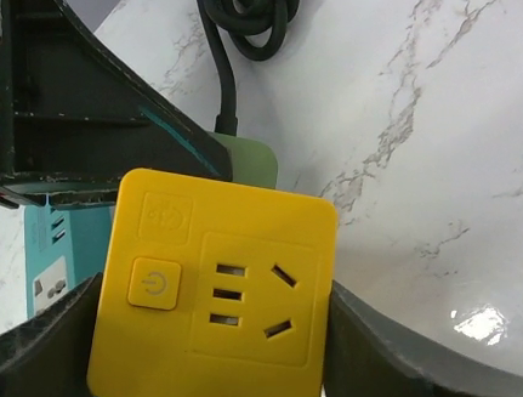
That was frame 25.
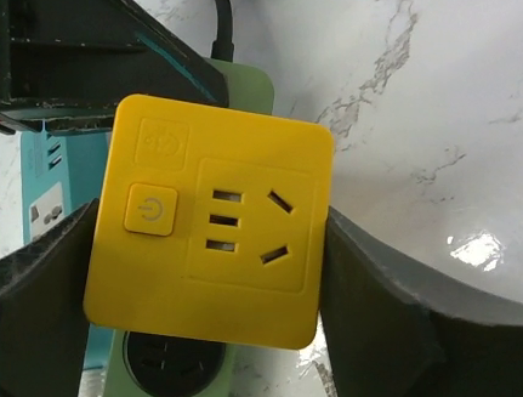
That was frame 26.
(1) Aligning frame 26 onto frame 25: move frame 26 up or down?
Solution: down
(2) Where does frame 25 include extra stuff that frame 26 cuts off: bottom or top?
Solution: top
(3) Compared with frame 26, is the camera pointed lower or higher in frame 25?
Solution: higher
